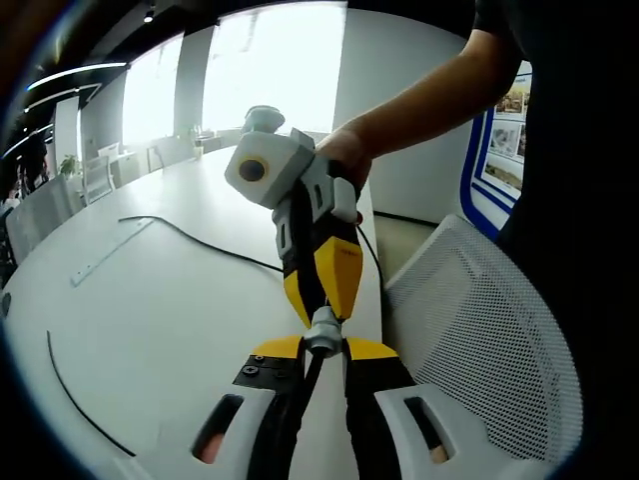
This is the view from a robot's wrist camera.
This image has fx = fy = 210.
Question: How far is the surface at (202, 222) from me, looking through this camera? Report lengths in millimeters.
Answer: approximately 458 mm

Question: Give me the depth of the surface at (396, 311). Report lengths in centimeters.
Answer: approximately 30.3 cm

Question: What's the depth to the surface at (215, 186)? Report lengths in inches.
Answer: approximately 27.2 in

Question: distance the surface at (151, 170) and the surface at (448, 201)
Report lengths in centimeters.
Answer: approximately 432.0 cm

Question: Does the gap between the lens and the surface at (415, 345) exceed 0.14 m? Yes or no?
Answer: yes

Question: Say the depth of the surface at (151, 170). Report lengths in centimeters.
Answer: approximately 238.2 cm

